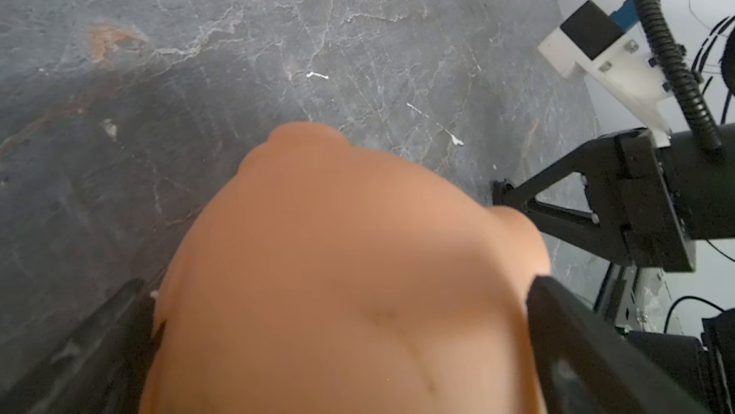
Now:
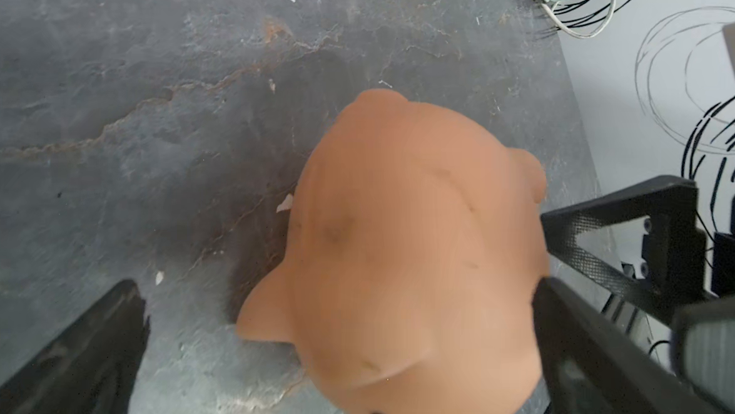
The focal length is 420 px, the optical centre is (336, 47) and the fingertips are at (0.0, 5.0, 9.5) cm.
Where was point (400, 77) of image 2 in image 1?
[341, 60]
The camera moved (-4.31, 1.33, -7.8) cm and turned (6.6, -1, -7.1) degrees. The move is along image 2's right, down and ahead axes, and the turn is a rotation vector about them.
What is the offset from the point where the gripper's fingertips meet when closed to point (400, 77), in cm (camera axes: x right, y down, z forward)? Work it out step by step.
In image 1: (341, 60)
Lens distortion: small
Corrected for the turn = (341, 60) rotated by (-6.6, 1, 7.1) degrees = (344, 110)
Parallax in x = 344 - 400 = -56 px
Pixels from centre = 344 - 336 = 8 px
Depth = (focal length * move right - pixels from centre * move ahead) / parallax = (420 * (-4.31) - 8 * (-7.8)) / (-56) = (-1810.2 - (-62.4)) / (-56) = -1747.8 / (-56) = 31.2 cm
Right of the camera = (x - centre x) * depth / focal length = (400 - 336) * 31.2 / 420 = 4.8 cm
Down from the camera = (y - centre y) * depth / focal length = (77 - 47) * 31.2 / 420 = 2.2 cm
Offset = (right, down, depth) - fingertips = (4.8, 2.2, 31.2) - (0.0, 5.0, 9.5) = (4.8, -2.8, 21.7) cm
Would the fingertips close on that exact spot? no
